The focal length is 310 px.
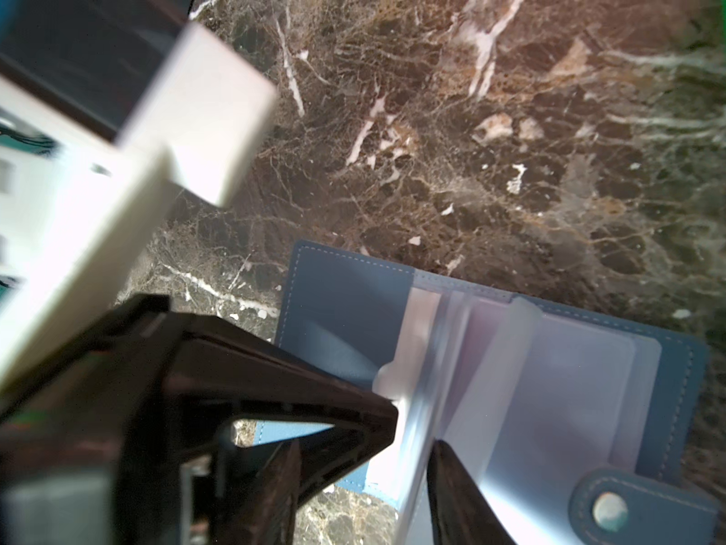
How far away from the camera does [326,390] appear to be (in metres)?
0.097

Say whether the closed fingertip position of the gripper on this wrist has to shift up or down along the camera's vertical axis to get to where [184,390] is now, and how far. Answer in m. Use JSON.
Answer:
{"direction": "up", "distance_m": 0.024}

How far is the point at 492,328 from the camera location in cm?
12.9

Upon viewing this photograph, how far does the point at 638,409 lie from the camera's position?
102 mm

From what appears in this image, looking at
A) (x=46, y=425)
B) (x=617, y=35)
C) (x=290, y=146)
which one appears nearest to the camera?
(x=46, y=425)

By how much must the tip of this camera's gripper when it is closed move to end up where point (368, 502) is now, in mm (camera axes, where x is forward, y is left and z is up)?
(56, -3, -54)

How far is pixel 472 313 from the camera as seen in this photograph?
0.134 m

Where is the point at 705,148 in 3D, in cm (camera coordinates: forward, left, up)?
(10.9, -11.9, 4.0)

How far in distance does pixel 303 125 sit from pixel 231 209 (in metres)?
0.081

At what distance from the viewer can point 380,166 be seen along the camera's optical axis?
0.563 ft

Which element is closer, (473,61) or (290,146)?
(473,61)

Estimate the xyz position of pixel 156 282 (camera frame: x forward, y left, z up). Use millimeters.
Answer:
(272, 185, -8)

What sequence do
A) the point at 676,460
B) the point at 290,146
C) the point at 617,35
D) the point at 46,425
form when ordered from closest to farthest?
the point at 46,425, the point at 676,460, the point at 617,35, the point at 290,146

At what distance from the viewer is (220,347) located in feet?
0.312

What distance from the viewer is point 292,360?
0.100 m

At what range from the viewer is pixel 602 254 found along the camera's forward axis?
11.8 cm

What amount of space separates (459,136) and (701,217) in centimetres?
9.3

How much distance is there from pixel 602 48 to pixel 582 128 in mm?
31

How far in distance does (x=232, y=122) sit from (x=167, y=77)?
0.047ft

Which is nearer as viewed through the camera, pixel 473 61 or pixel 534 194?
pixel 534 194

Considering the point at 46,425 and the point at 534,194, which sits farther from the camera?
the point at 534,194

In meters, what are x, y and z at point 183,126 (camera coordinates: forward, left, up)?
(0.064, 0.038, 0.028)

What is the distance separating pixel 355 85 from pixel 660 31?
136mm

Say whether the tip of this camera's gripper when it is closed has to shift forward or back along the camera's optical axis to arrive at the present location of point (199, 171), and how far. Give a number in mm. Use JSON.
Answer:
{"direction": "back", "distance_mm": 27}

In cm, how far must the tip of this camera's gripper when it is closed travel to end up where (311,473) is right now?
2.1

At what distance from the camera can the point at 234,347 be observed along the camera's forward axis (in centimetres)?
9.7

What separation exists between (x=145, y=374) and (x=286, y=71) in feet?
0.692
